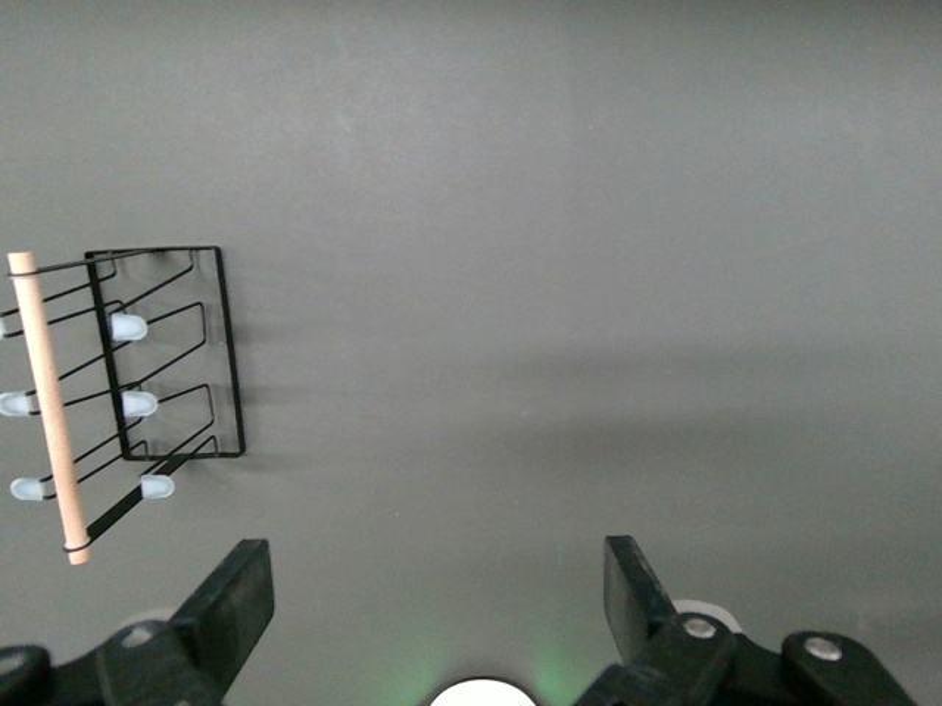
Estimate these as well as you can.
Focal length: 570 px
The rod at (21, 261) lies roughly 384 mm from the fingertips.
